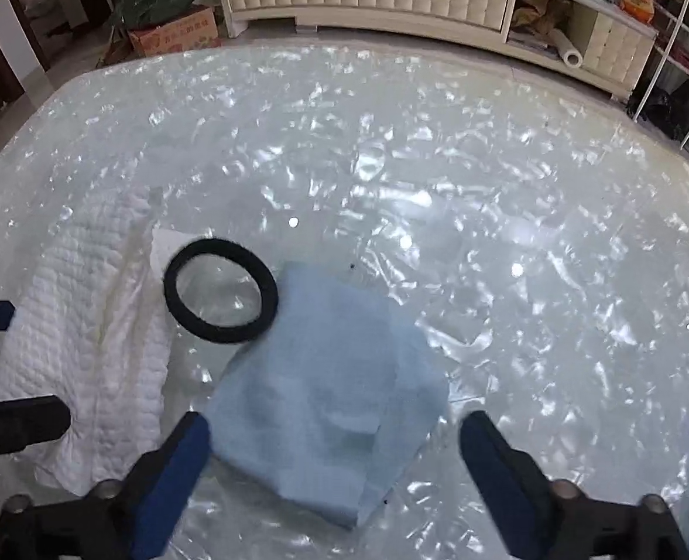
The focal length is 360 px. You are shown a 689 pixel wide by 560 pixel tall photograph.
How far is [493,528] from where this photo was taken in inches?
3.62

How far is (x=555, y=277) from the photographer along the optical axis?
14.0cm

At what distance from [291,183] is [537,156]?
0.141 metres

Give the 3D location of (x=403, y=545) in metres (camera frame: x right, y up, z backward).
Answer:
(0.020, -0.085, -0.091)

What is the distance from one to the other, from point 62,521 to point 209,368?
0.267 feet

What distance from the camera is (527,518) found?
2.27 inches

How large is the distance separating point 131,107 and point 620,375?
0.354 metres

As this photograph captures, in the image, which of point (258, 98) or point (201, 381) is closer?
point (201, 381)

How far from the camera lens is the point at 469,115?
198 mm

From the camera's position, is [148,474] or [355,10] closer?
[148,474]

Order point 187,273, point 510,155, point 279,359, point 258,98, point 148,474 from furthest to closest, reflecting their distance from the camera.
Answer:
1. point 258,98
2. point 510,155
3. point 187,273
4. point 279,359
5. point 148,474

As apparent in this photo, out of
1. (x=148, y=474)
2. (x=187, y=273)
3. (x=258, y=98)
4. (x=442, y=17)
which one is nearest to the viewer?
(x=148, y=474)

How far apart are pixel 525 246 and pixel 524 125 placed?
0.104 m

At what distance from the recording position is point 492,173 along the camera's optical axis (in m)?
0.171

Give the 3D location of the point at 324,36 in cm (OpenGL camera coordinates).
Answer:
(-7.0, 94.3, -114.6)

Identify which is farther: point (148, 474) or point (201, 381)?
point (201, 381)

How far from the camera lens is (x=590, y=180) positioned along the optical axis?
173mm

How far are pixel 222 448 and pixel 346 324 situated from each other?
6.1 centimetres

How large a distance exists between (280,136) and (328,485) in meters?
0.172

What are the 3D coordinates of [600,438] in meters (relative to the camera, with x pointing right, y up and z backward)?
(0.102, -0.059, -0.104)

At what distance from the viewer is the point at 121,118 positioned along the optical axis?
0.218m

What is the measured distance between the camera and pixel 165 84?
0.238m

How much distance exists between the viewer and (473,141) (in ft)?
0.603
